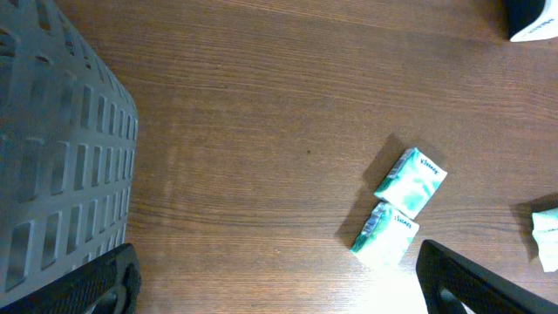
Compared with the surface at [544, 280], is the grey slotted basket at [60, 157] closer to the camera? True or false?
true
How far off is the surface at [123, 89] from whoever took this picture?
around 26.2 cm
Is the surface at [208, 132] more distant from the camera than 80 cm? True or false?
false
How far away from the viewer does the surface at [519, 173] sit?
around 40.2 cm
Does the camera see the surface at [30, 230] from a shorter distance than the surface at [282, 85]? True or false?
true
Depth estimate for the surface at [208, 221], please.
around 33.7 cm
